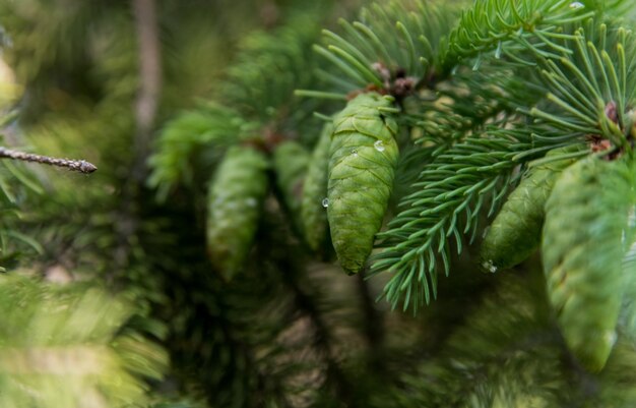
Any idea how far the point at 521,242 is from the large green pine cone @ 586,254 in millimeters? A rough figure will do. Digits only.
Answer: 28
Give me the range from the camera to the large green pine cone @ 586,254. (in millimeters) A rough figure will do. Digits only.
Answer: 224
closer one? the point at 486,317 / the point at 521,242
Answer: point at 521,242
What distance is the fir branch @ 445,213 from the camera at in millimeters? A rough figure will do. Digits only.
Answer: 268
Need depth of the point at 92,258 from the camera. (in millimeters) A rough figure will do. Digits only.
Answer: 329
